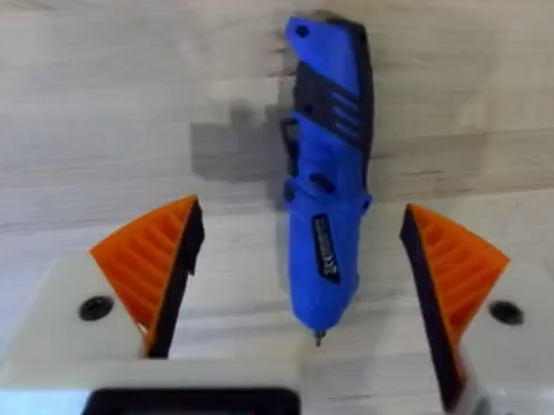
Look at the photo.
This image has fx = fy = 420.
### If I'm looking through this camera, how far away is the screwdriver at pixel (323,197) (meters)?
0.255

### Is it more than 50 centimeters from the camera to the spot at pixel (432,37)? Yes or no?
No

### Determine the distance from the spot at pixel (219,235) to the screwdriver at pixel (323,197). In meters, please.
0.091

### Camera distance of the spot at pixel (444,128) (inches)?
11.0

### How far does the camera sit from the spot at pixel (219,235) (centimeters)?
30.8

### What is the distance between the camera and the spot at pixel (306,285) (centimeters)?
27.7

